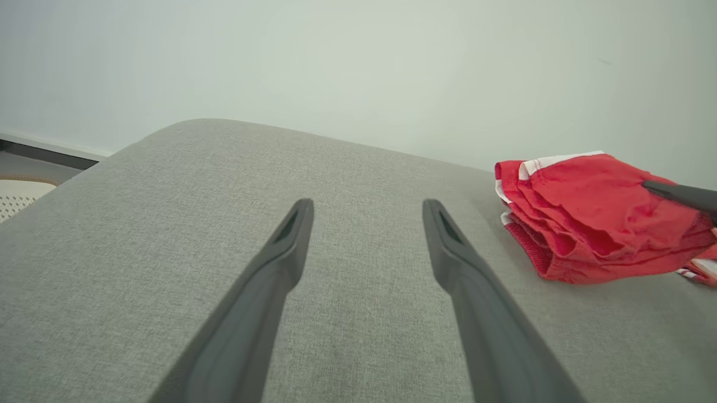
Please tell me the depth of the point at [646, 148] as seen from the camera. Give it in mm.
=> 567 millimetres
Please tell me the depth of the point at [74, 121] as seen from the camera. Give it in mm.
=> 583 millimetres
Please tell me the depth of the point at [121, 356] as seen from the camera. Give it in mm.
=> 142 millimetres
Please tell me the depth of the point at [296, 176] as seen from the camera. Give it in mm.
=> 311 millimetres
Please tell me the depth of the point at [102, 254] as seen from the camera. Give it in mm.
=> 185 millimetres
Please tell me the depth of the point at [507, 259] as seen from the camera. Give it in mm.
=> 272 millimetres
